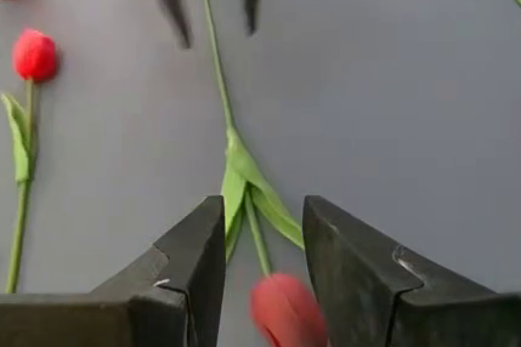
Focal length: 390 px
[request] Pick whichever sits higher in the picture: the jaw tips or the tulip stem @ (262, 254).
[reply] the jaw tips
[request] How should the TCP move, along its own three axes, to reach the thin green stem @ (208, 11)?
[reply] left: 29 mm, up: 49 mm and forward: 292 mm
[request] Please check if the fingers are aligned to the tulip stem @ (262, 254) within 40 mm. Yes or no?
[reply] no
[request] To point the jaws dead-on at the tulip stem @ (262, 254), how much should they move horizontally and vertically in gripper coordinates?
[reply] right: 10 mm and down: 83 mm
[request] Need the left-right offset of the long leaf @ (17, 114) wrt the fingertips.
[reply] left: 180 mm
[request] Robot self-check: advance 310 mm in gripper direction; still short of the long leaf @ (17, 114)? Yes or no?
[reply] no
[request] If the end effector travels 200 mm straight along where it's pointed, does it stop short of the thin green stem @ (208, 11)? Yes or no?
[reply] yes
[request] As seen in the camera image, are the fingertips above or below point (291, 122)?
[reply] below
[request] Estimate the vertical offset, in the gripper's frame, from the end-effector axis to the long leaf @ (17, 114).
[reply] down: 28 mm
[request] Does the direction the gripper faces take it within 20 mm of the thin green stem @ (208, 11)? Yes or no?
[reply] no
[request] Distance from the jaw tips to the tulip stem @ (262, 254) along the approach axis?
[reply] 100 mm
